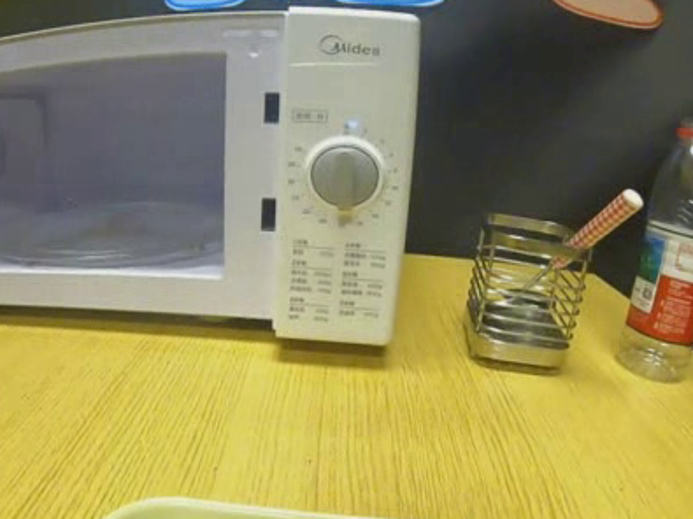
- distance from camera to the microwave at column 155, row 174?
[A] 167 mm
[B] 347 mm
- B
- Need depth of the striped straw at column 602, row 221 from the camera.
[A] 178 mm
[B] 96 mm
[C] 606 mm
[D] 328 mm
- D
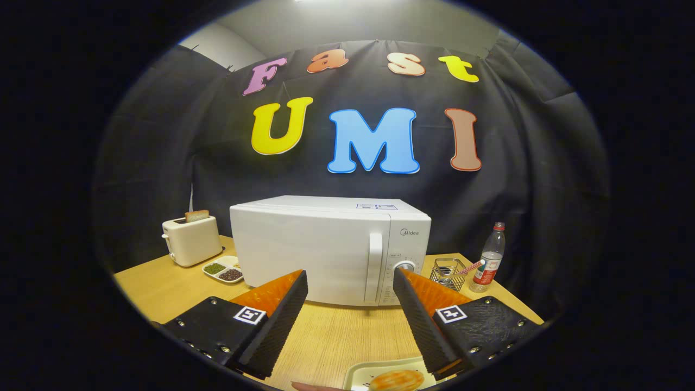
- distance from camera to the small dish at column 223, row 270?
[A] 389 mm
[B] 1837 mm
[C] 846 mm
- A
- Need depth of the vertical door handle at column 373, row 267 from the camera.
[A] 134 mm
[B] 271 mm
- B
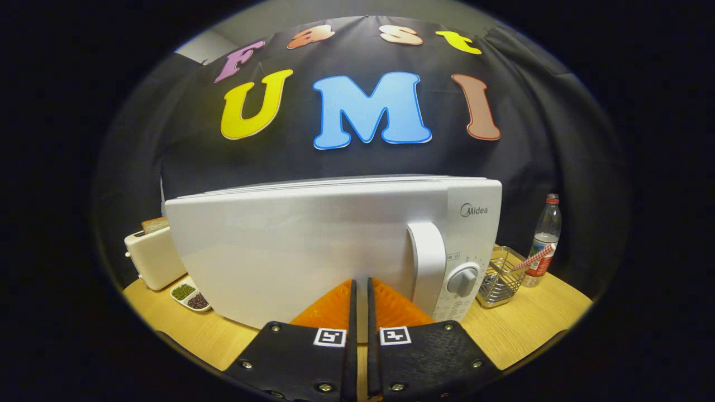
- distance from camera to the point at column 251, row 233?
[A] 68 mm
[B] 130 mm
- B
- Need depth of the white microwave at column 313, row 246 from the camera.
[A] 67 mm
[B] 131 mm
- B
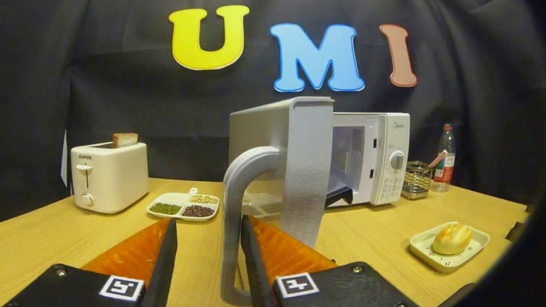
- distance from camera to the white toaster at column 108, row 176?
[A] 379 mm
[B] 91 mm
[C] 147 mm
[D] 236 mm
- A
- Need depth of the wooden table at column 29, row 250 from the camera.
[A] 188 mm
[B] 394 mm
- A
